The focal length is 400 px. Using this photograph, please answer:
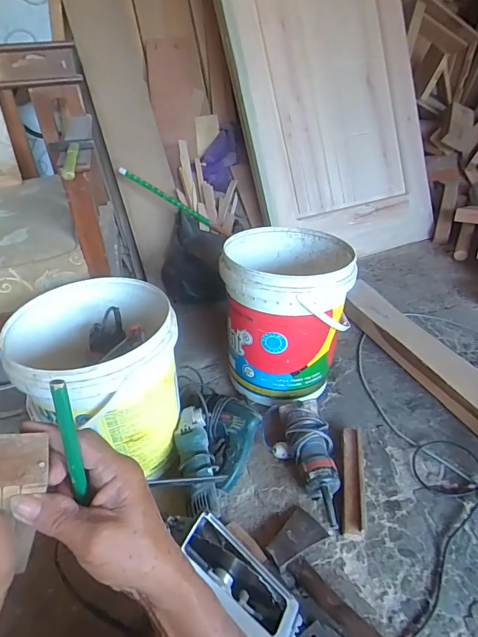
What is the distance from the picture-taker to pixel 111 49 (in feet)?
4.888

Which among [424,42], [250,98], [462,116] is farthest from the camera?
[424,42]

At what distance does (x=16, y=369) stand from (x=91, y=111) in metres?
1.133

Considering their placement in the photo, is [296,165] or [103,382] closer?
[103,382]

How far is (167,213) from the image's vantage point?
1461 millimetres

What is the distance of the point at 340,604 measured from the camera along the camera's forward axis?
2.096ft

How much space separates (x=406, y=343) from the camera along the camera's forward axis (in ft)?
3.612

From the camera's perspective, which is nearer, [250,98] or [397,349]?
[397,349]

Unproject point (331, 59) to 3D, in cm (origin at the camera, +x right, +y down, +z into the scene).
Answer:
(33.0, -92.4, 142.5)

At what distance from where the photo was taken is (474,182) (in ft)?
5.468

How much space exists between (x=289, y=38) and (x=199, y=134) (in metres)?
0.452

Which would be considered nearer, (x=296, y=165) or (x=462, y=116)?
(x=296, y=165)

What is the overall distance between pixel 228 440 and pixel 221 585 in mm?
319

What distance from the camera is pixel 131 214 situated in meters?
1.453

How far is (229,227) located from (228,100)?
1.924 feet

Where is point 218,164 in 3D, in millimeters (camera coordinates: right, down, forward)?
(-80, -597, 1551)

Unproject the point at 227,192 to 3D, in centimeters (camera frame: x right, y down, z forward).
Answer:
(-4.4, -47.5, 150.2)

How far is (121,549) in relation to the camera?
285 millimetres

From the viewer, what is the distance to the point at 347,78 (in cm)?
145.7

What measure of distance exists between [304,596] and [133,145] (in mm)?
1436

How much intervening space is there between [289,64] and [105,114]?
68.3cm

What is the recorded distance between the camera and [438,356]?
1075 mm

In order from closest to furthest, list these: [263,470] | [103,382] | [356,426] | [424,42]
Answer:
[103,382] < [263,470] < [356,426] < [424,42]
